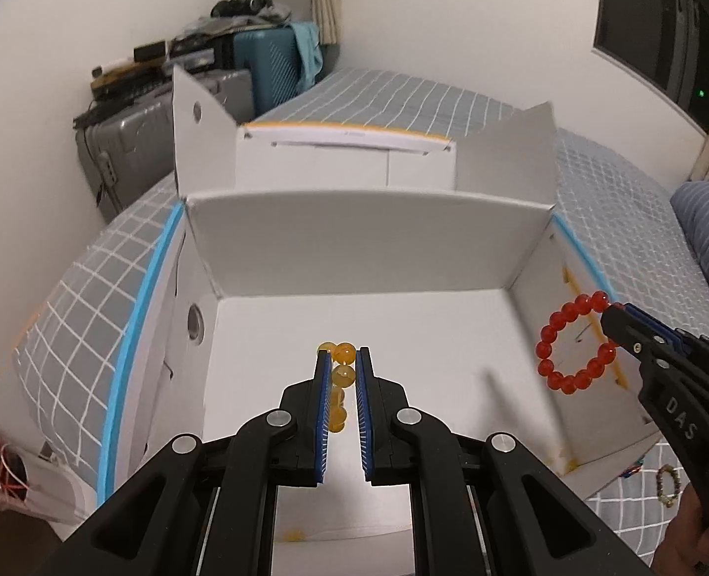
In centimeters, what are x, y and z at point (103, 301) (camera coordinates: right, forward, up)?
(-27.5, 25.1, -1.5)

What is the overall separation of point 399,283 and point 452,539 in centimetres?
26.8

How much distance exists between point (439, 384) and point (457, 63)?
1.14 meters

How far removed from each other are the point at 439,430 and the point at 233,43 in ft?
3.17

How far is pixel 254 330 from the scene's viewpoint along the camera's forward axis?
26.6cm

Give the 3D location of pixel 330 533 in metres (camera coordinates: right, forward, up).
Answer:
(-0.015, 0.164, -0.174)

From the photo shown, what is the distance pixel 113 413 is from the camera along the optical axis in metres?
0.10

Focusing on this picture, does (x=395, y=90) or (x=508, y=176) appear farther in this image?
(x=395, y=90)

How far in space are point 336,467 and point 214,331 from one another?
0.530 ft

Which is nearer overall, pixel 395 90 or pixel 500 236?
pixel 500 236

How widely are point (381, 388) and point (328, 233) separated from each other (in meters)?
0.17

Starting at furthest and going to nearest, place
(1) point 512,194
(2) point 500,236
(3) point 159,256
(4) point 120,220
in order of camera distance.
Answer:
(4) point 120,220, (1) point 512,194, (2) point 500,236, (3) point 159,256

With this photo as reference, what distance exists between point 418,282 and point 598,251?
42.1 cm

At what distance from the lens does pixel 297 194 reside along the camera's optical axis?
20.9 centimetres

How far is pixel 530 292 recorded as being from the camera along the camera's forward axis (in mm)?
290

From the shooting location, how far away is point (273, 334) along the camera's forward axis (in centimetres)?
26.5

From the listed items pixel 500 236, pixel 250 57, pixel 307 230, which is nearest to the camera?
pixel 307 230

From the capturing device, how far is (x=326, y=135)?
0.40m

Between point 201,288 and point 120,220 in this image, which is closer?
point 201,288

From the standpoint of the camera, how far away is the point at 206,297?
0.817ft

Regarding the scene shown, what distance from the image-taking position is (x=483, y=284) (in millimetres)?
320

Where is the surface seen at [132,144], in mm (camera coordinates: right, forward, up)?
(-418, 415, 274)

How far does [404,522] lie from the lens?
0.17m
